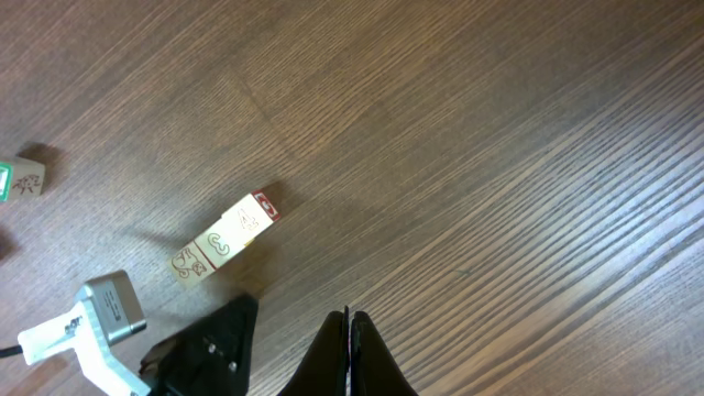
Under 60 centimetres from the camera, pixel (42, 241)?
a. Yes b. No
a
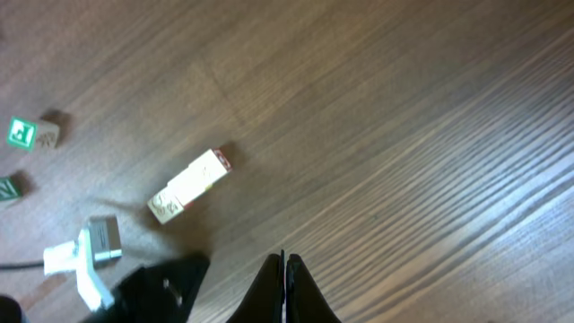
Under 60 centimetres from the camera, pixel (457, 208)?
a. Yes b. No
a
